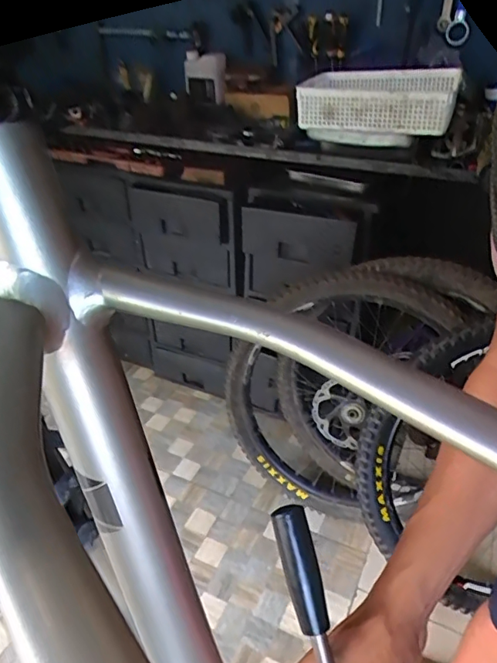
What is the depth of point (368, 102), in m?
1.046
